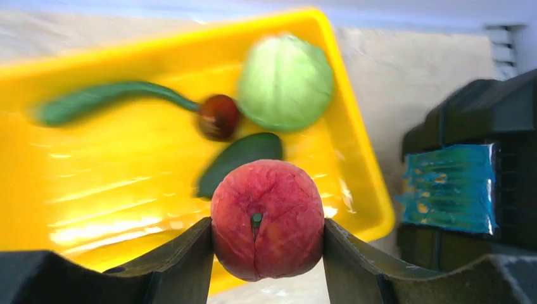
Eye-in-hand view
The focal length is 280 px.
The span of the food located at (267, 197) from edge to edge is 51 millimeters.
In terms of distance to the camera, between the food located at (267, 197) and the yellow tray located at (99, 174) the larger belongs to the yellow tray.
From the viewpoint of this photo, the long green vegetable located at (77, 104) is 280 millimeters away.
